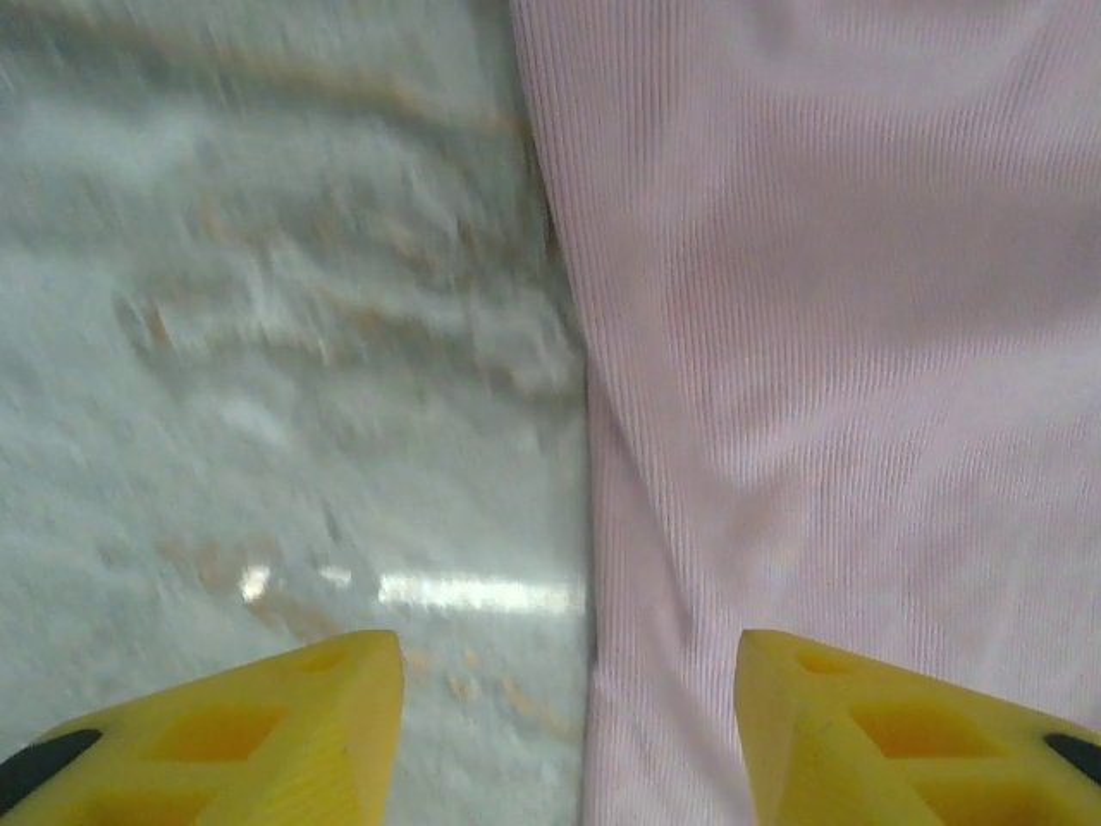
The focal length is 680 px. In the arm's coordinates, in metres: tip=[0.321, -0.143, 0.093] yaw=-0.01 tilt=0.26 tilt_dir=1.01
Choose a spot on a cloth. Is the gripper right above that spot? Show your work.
Cloth: pixel (828, 207)
Where the gripper would land: (525, 486)
Offset right in the image ~ 0.073 m
Offset up in the image ~ 0.067 m
Image right, in the arm's axes = (cos(yaw), sin(yaw)) = (cos(-0.01), sin(-0.01)) = (1.000, -0.010)
Image up, in the arm's axes = (-sin(yaw), cos(yaw)) = (0.010, 1.000)
Move = offset right * image right + offset up * image up = 0.073 * (1.000, -0.010) + 0.067 * (0.010, 1.000) = (0.074, 0.066) m
Target = tip + move = (0.321, -0.143) + (0.074, 0.066) = (0.395, -0.077) m
Distance to move = sqrt(0.074**2 + 0.066**2) = 0.099 m
Lined up (within 0.02 m)? 0.099 >= 0.02, so no
